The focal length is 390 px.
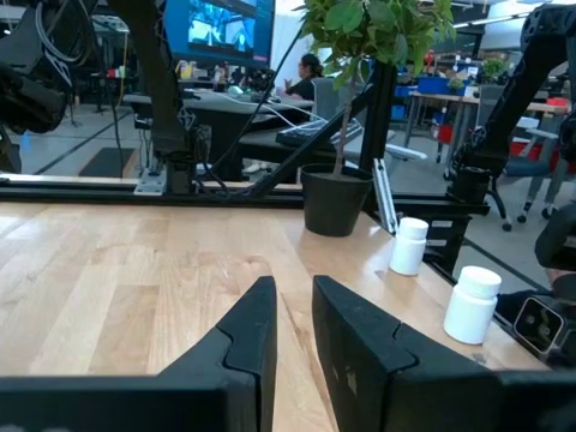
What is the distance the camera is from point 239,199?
29.05 inches

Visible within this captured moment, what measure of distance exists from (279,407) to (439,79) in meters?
4.11

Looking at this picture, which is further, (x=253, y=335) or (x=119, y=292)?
(x=119, y=292)

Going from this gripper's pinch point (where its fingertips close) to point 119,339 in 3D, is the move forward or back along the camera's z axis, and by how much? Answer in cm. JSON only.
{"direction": "forward", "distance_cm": 24.4}

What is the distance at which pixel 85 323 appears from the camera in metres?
0.37

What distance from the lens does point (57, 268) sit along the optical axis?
1.499ft

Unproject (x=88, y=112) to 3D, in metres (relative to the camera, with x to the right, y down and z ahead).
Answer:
(-2.816, -1.462, 5.244)

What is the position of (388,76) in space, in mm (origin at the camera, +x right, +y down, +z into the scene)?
(174, -245, 701)

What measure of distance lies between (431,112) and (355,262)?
13.754ft

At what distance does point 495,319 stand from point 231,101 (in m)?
1.02

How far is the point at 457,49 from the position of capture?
422.0cm

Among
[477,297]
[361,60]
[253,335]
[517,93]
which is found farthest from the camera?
[517,93]

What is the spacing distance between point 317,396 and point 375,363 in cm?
28.3

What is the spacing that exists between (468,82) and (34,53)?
4.10 meters

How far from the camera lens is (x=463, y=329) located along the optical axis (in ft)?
1.34

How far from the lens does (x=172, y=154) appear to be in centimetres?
69.3

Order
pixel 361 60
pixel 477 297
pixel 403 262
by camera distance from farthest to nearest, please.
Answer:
1. pixel 361 60
2. pixel 403 262
3. pixel 477 297

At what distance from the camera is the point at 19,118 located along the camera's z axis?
0.987 ft

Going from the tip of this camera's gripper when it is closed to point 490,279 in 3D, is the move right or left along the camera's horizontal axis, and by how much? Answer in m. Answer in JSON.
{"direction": "right", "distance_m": 0.196}

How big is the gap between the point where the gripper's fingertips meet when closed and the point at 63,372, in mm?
292

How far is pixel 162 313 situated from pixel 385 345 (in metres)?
0.37

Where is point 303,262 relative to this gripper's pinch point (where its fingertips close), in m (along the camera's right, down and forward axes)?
(0.019, 0.045, 0.443)

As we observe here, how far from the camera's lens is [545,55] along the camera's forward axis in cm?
59.0

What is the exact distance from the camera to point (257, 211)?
733 mm

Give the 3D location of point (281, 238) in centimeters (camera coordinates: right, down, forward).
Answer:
(-1.2, 3.6, 62.5)

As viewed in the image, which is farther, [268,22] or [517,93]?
[268,22]

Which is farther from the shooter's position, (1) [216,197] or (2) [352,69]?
(1) [216,197]
